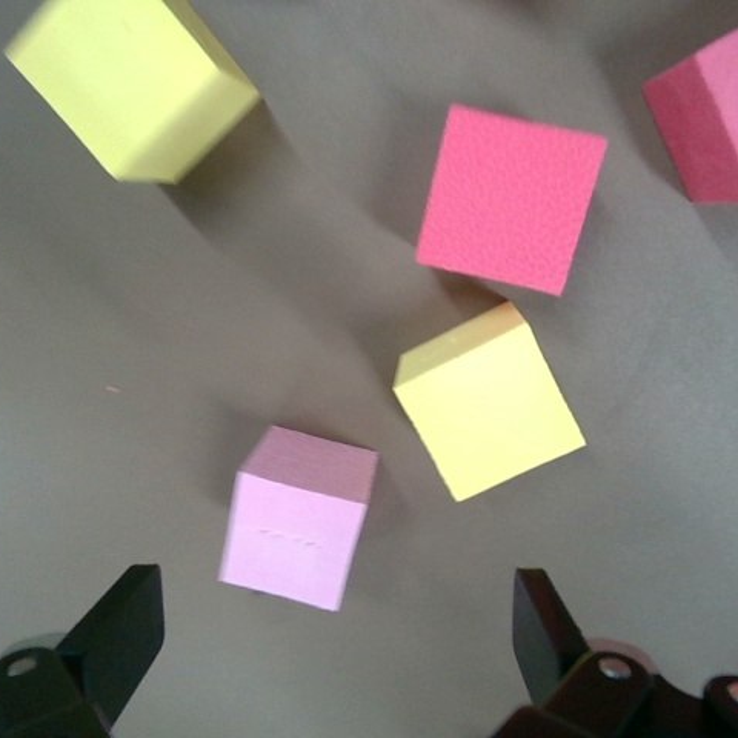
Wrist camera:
Operator: Which vertical way does the arm shift, in its camera's picture, to aim straight at the yellow block at (489,403)? Tell me briefly.
Robot: Move up in the image.
Operator: Fingertips to the pale pink block at (297,518), what's the distance in m? Tell me briefly.
Robot: 0.12 metres away.
Operator: Would the gripper still be short of the yellow block at (489,403) after advancing 0.19 metres in the direction it points? Reply YES or NO.
Robot: NO
Operator: Check whether the yellow block at (489,403) lies right of the TCP. Reply YES or NO.
Robot: YES
